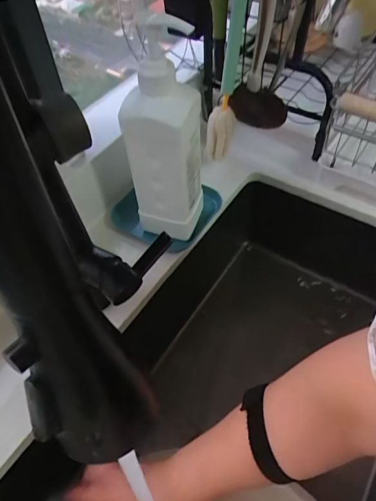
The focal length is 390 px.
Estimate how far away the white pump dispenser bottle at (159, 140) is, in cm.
47.1
